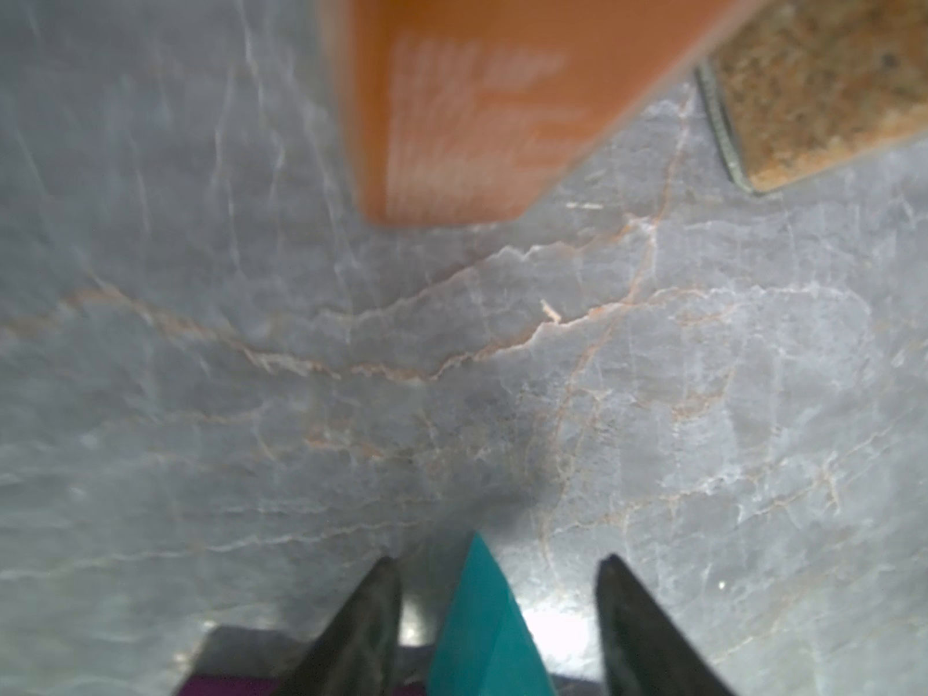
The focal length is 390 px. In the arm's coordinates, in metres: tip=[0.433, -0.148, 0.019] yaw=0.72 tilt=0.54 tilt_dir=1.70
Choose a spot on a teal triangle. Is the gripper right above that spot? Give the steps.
Teal triangle: at (486, 660)
Where the gripper would land: (489, 559)
Error right in the picture ≈ -0.007 m
Error up in the picture ≈ -0.008 m
Picture right, in the arm's axes = (cos(yaw), sin(yaw)) = (cos(0.72), sin(0.72)) = (0.752, 0.659)
Picture up, in the arm's axes = (-sin(yaw), cos(yaw)) = (-0.659, 0.752)
Move = error right × picture right + error up × picture up = -0.007 × (0.752, 0.659) + (-0.008) × (-0.659, 0.752) = (0.000, -0.011) m
New position = tip + move = (0.433, -0.148) + (0.000, -0.011) = (0.433, -0.159) m
Length of the move = √(0.000² + (-0.011)²) = 0.011 m
Lined up (within 0.02 m)? 0.011 < 0.02, so yes
